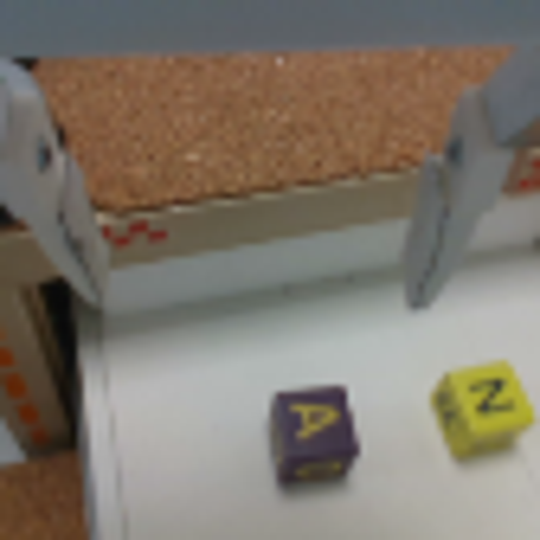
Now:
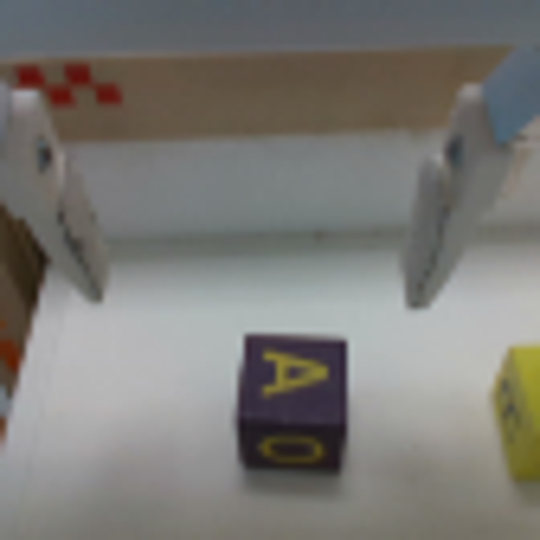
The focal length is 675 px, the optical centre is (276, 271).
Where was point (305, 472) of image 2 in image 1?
[321, 480]
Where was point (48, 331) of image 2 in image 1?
[100, 401]
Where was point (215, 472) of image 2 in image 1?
[259, 491]
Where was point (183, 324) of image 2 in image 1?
[204, 379]
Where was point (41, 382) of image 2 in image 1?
[109, 444]
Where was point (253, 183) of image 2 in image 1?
[245, 264]
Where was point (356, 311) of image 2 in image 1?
[329, 351]
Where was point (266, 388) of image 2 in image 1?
[299, 433]
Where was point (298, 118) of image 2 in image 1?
[293, 231]
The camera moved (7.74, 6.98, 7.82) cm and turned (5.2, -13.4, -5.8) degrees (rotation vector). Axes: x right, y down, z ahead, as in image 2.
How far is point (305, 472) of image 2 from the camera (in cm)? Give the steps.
Match in image 1: (321, 480)
Lens distortion: small
With the camera's turn undone = (321, 480) rotated by (-5.2, 13.4, 5.8) degrees = (463, 572)
Shift in x = 463 - 305 = 158 px
Pixels from centre = 463 - 276 = 187 px
Depth = (focal length × move right - pixels from centre × move ahead) / shift = (675 × 7.74 - 187 × 7.82) / 158 = (5224.5 - 1462.34) / 158 = 3762.16 / 158 = 23.8 cm
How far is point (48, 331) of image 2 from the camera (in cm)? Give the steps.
Match in image 1: (100, 401)
Lens distortion: small
With the camera's turn undone = (100, 401) rotated by (-5.2, 13.4, 5.8) degrees = (245, 450)
Shift in x = 245 - 48 = 197 px
Pixels from centre = 245 - 276 = -31 px
Depth = (focal length × move right - pixels from centre × move ahead) / shift = (675 × 7.74 - (-31) × 7.82) / 197 = (5224.5 - (-242.42)) / 197 = 5466.92 / 197 = 27.8 cm
